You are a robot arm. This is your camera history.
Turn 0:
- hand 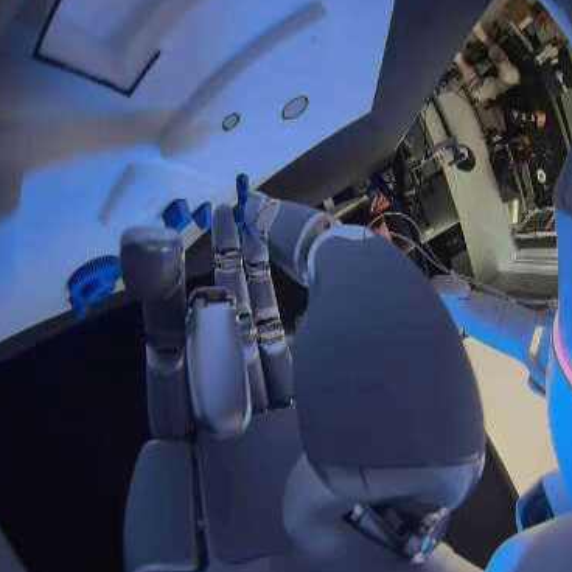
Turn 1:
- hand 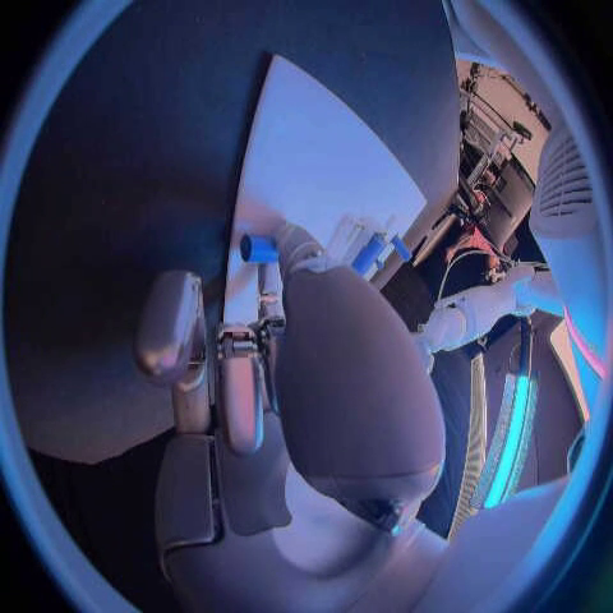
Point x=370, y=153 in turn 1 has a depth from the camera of 117 mm.
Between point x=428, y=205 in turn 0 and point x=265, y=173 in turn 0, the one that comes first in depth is point x=265, y=173 in turn 0.
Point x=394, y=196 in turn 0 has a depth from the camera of 560 mm.
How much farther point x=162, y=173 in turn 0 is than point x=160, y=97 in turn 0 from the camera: 47 mm.
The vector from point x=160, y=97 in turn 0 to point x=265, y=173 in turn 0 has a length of 158 mm.
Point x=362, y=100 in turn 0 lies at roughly 174 mm from the camera.
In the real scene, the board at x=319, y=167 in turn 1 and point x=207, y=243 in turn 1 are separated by 83 mm, point to point.
